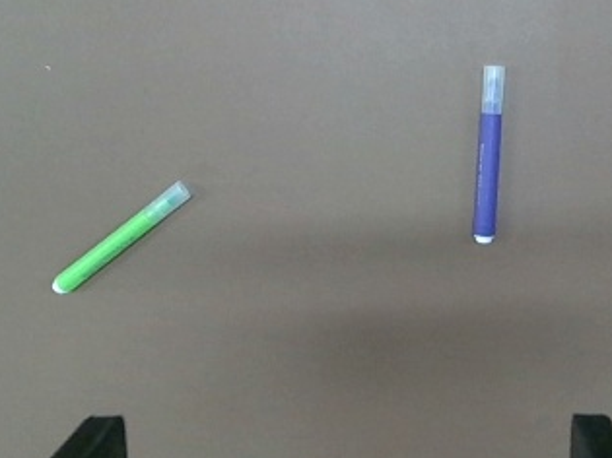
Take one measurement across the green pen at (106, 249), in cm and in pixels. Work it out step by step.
True span ≈ 13.3 cm
Edges: (54, 291), (186, 188)
Span in the image = sqrt((186 - 54)^2 + (291 - 188)^2) = 167 px
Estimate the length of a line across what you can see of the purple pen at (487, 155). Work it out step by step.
True span ≈ 13.1 cm
Edges: (483, 243), (493, 67)
Span in the image = sqrt((493 - 483)^2 + (243 - 67)^2) = 176 px
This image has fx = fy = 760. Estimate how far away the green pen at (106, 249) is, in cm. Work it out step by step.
Distance = focal length * true span / span in the image = 760 * 13.3 / 167 = 60.5 cm
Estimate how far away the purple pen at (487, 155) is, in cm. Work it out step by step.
Distance = focal length * true span / span in the image = 760 * 13.1 / 176 = 56.6 cm
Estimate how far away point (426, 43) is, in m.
0.56
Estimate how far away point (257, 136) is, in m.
0.57
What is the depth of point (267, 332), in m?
0.59
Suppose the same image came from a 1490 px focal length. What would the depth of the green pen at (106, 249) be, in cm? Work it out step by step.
Distance = focal length * true span / span in the image = 1490 * 13.3 / 167 = 118.7 cm
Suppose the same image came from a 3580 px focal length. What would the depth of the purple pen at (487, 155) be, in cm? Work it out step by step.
Distance = focal length * true span / span in the image = 3580 * 13.1 / 176 = 266.5 cm
